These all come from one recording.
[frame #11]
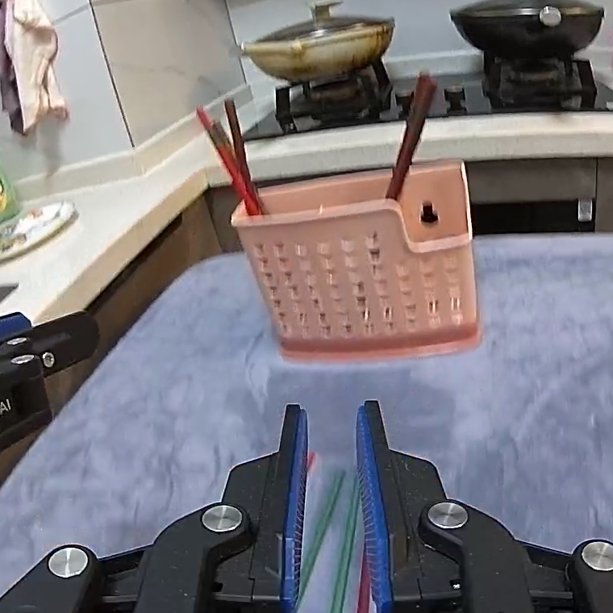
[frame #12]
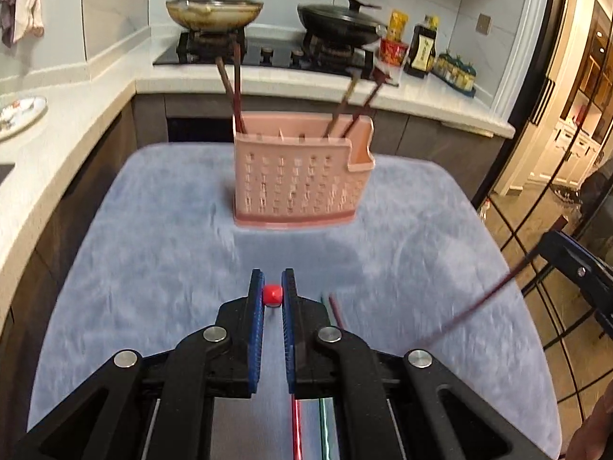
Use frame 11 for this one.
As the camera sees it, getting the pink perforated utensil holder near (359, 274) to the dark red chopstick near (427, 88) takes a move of 1.6in right, 4.8in up and 3.4in back.
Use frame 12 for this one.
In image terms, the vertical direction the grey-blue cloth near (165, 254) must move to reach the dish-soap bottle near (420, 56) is up.
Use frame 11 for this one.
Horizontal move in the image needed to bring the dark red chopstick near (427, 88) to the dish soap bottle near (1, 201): left.
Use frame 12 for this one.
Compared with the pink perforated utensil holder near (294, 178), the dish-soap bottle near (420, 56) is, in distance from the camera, farther.
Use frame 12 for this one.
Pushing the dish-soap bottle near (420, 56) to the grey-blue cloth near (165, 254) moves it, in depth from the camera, closer
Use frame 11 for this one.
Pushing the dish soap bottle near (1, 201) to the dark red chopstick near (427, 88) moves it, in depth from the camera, closer
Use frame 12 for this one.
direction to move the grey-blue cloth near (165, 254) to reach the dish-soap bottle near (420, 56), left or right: right
